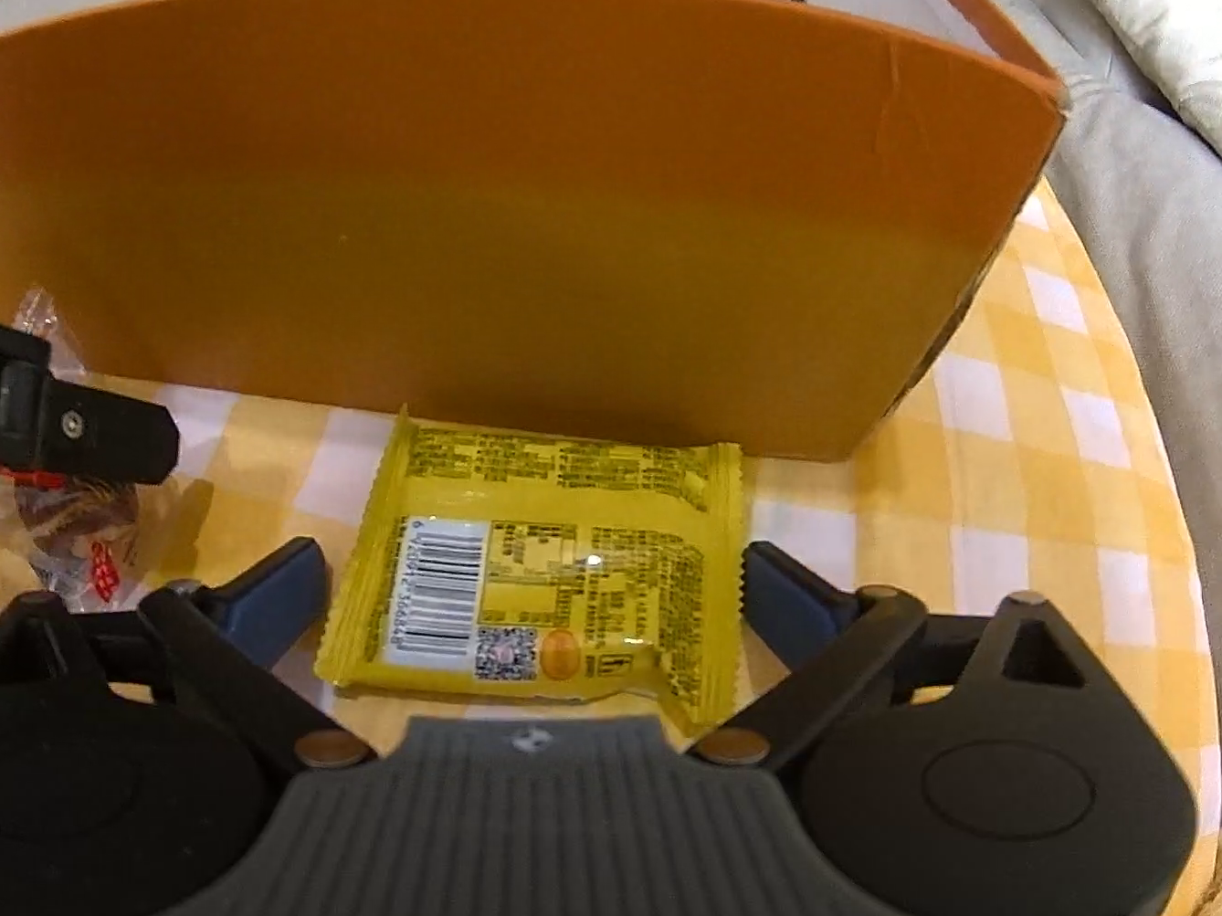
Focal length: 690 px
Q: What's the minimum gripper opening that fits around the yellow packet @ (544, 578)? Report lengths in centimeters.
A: 8.1 cm
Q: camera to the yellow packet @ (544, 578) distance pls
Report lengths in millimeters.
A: 137 mm
